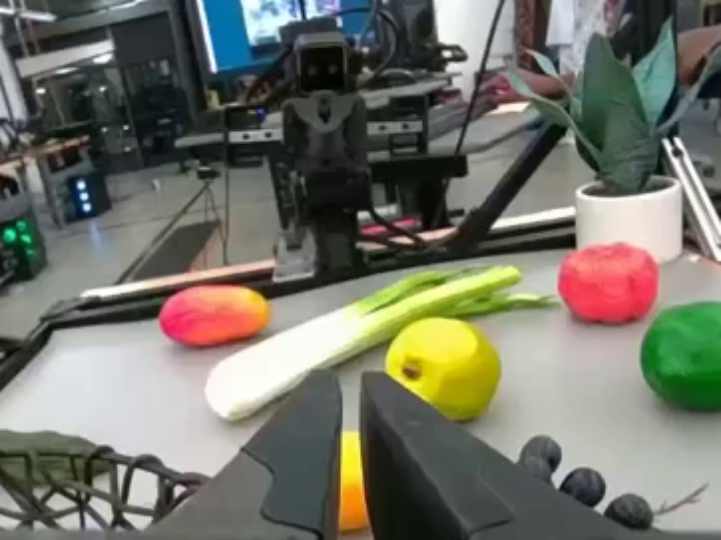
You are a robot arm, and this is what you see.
Suppose the robot picks up the fruit at [706, 347], then the leek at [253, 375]. Which way does its hand move between the picks, right or left?
A. right
B. left
=> B.
To switch this shot from landscape to portrait, suppose you rotate it a quarter turn to the left, counterclockwise. Would the leek then sit below or above the fruit at [706, 347]?
A. above
B. below
=> B.
